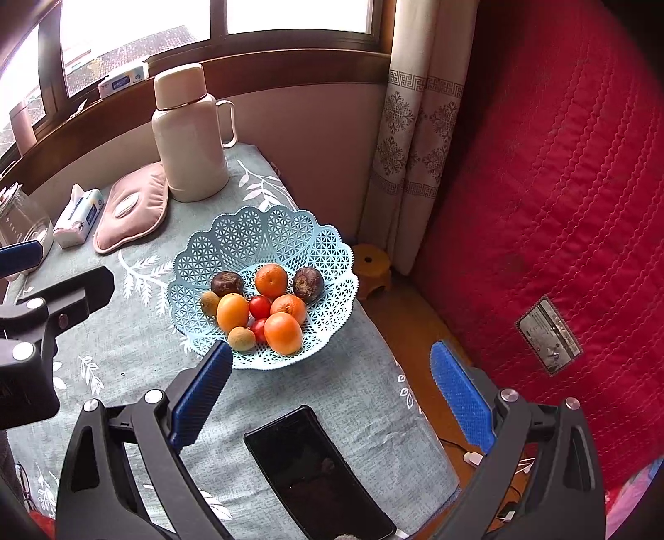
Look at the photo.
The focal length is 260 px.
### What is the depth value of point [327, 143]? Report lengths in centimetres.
77.0

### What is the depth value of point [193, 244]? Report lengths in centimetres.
28.8

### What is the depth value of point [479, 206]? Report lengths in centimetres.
76.1

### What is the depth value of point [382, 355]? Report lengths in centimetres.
27.7

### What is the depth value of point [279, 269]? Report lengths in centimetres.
29.0

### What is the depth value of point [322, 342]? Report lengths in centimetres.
22.9

